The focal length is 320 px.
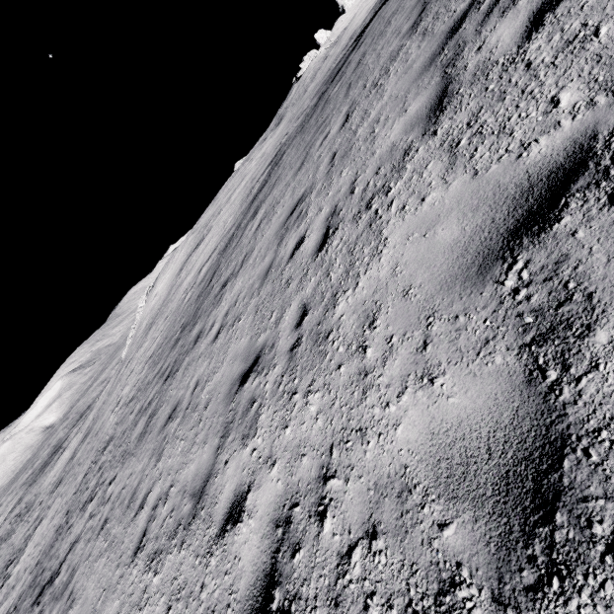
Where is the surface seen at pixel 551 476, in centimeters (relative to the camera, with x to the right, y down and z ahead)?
(110, 76, 143)

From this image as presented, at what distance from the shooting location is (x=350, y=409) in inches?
105

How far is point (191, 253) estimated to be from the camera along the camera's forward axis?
3075cm

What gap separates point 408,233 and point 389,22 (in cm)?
950

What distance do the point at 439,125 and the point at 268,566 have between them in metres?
4.68

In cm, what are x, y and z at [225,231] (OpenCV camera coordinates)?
(-469, -435, 1808)

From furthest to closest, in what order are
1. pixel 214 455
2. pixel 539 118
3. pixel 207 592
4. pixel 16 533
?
pixel 16 533
pixel 214 455
pixel 207 592
pixel 539 118

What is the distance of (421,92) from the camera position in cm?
444

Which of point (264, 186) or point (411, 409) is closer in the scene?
point (411, 409)

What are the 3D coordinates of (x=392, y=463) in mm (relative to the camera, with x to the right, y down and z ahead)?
(567, 1040, 2116)

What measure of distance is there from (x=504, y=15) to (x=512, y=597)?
17.0 feet

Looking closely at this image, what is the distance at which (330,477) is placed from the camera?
98.9 inches

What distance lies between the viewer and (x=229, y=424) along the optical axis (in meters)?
4.58

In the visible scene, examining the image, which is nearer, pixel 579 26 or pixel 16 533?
pixel 579 26

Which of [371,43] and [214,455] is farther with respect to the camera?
[371,43]

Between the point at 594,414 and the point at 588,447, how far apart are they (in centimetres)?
15

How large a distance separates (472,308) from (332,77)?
17.9m

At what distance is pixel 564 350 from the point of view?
5.28 ft

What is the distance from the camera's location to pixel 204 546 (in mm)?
3579

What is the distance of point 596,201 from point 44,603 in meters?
15.6

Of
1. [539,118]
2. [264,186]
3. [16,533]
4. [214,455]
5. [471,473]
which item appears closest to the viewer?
[471,473]

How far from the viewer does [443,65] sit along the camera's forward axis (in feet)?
13.9

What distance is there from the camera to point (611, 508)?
1243mm
